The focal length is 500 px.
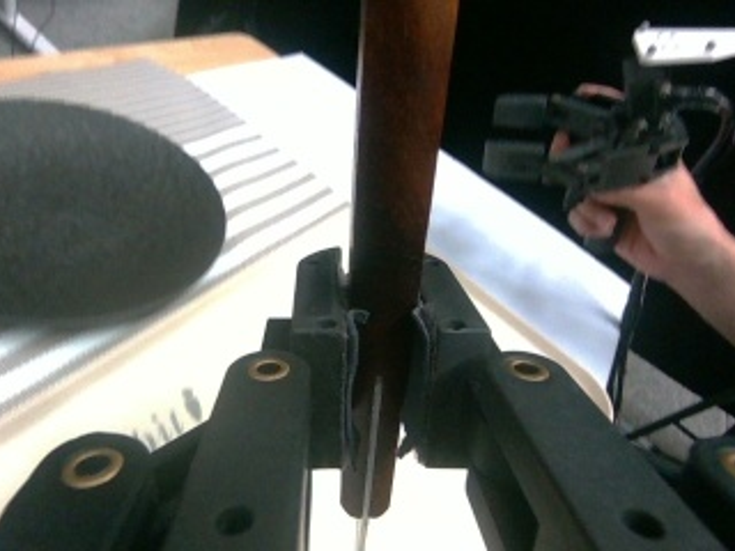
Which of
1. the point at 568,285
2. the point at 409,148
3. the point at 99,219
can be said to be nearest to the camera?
the point at 409,148

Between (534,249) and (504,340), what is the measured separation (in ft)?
0.565

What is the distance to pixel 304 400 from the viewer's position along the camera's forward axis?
65 millimetres

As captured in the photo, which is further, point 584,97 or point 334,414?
point 584,97

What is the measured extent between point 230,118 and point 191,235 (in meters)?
0.199

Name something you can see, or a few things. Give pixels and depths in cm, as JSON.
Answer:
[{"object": "fork handle", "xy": [398, 173], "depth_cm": 7.8}]

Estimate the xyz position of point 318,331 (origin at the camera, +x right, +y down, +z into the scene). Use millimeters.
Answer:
(-8, 9, 77)

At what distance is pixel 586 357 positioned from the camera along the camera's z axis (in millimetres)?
468

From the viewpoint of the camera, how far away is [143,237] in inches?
12.56

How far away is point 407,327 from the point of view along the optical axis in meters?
0.090

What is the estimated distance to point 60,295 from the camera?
263mm

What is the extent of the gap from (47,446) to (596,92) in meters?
0.449

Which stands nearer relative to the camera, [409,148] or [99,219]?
[409,148]

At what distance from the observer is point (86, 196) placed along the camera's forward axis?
0.324m

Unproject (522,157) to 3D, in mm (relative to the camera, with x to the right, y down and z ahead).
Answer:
(107, -83, 358)

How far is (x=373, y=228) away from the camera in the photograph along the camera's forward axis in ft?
0.269

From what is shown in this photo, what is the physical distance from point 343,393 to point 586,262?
1.892 feet

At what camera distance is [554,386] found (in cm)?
7.0
